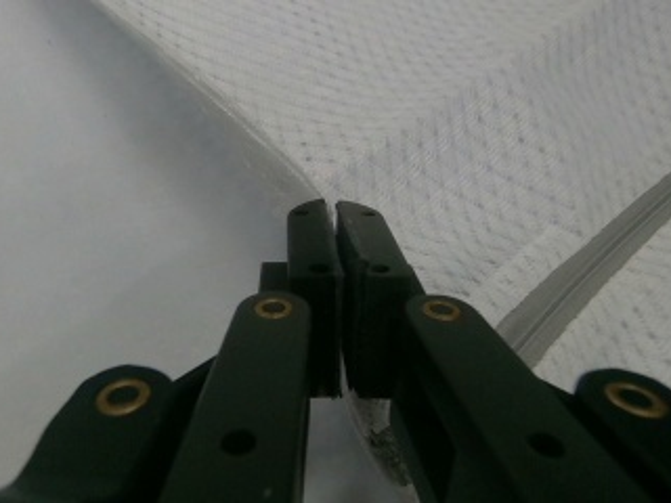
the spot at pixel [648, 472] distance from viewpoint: 5cm.
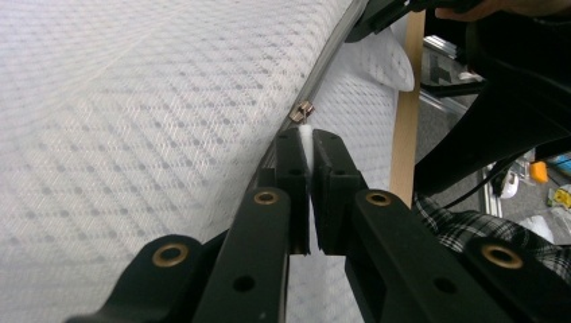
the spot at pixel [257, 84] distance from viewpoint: 15cm.
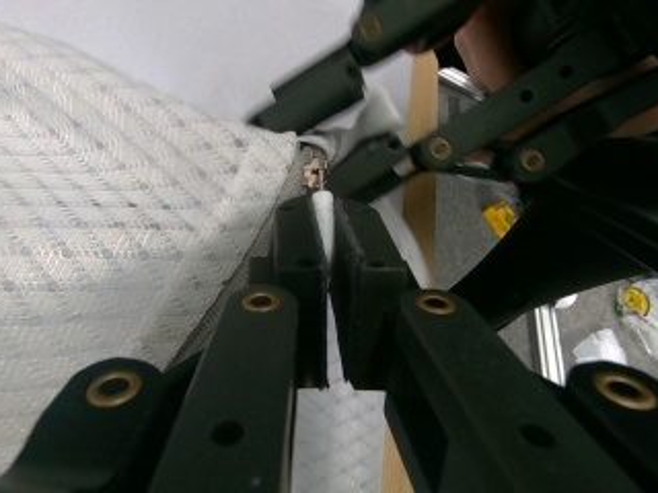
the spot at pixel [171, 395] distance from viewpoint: 6cm.
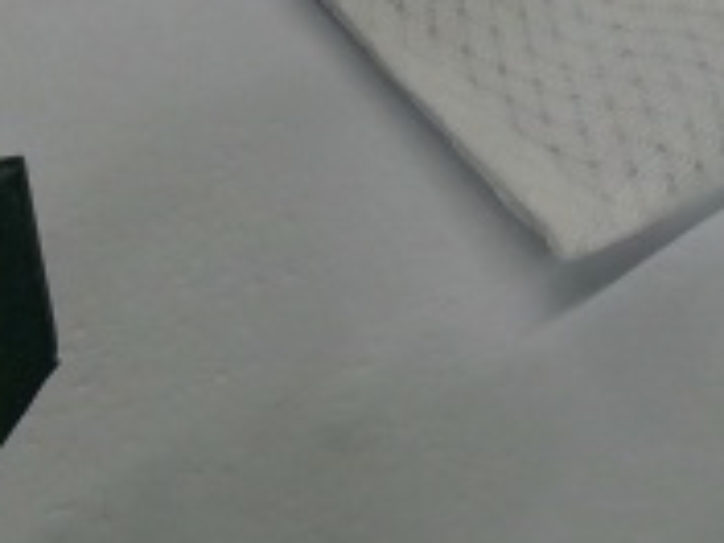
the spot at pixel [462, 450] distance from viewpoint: 13cm.
